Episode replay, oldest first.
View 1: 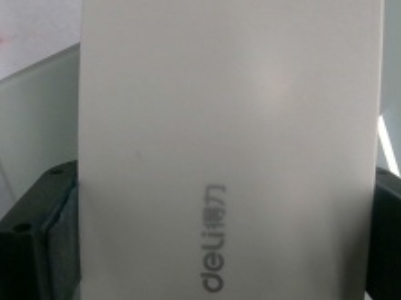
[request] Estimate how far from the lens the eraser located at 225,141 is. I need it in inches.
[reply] The camera is 3 in from the eraser located at 225,141.
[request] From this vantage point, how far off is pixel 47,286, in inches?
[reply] Looks like 3 in.
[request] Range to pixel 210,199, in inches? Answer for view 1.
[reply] It's roughly 3 in from the lens.
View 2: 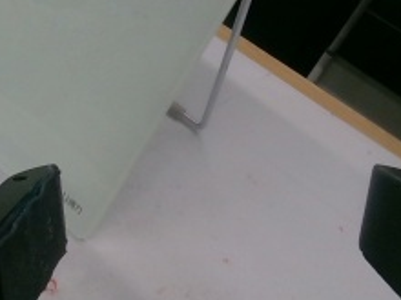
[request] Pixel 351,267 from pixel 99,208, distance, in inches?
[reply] Estimated: 7 in.
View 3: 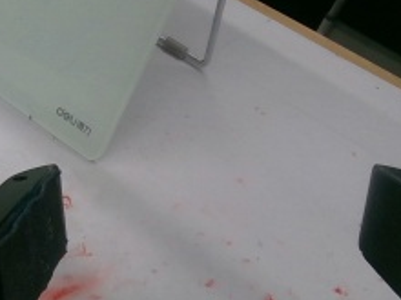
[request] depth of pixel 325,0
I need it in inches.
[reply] 59 in.
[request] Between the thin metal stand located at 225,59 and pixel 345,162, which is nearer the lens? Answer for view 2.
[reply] It's the thin metal stand located at 225,59.
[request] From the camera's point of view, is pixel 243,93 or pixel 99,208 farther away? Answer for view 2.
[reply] Probably pixel 243,93.
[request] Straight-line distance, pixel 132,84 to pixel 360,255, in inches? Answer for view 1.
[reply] Approximately 2 in.
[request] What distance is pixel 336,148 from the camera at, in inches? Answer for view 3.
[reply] Looks like 11 in.
